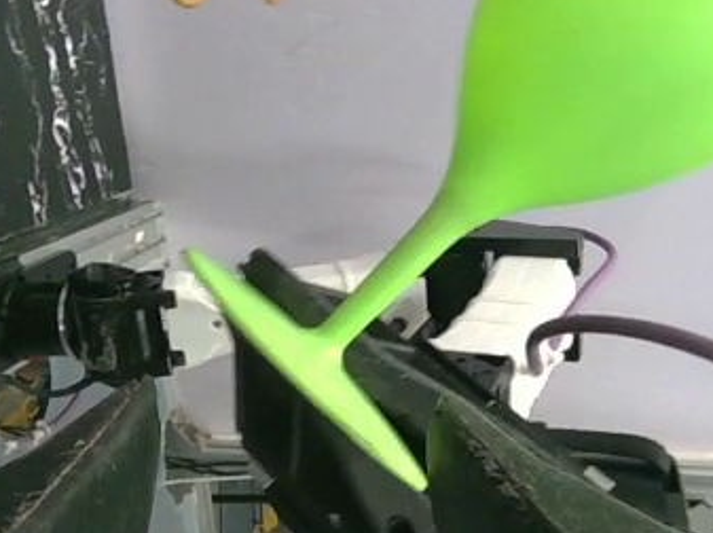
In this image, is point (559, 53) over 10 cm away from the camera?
Yes.
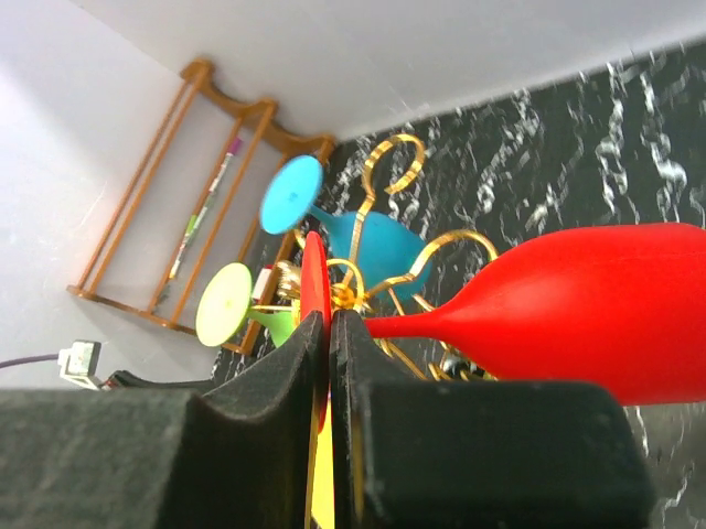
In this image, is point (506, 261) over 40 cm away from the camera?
No.
